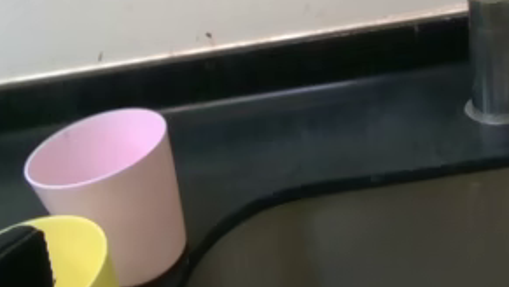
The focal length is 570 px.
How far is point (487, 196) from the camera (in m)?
0.389
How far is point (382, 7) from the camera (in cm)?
49.7
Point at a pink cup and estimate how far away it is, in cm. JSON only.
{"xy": [125, 186], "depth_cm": 30.2}
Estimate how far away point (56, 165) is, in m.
0.326
